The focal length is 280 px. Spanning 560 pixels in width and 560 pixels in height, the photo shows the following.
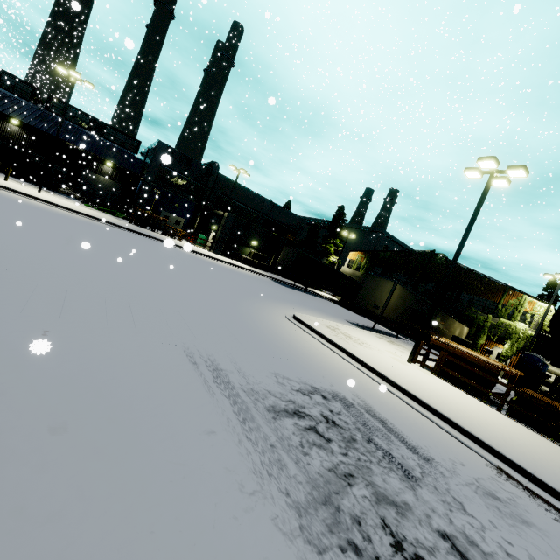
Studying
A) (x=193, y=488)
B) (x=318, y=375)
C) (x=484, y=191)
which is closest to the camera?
(x=193, y=488)

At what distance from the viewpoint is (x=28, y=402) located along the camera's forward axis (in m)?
3.32

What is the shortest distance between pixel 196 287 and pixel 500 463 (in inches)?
462

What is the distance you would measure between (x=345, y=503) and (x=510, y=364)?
96.3 feet

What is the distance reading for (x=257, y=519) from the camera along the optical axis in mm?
3010

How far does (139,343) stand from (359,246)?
6138 cm

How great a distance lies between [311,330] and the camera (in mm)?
12953

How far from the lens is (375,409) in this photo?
7199 millimetres

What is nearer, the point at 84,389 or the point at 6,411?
the point at 6,411

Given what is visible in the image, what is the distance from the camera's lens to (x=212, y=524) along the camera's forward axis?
108 inches

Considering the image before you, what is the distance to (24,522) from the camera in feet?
7.23

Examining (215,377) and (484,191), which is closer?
(215,377)

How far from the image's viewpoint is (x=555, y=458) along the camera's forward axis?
815cm

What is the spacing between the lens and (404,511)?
3.99 metres

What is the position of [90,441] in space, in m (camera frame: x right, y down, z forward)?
(-2.12, 1.81, 3.13)

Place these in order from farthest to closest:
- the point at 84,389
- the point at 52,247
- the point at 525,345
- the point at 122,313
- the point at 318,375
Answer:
the point at 525,345
the point at 52,247
the point at 318,375
the point at 122,313
the point at 84,389

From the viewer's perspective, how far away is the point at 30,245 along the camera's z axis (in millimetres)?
9281

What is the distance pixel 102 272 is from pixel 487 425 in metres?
13.3

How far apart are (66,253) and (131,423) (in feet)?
29.8

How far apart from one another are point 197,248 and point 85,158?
21.3m

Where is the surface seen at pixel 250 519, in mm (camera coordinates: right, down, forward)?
(-311, 2541, 2973)

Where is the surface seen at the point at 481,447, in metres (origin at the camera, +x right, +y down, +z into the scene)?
(5.19, 4.32, 7.21)

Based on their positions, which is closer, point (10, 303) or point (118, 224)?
point (10, 303)
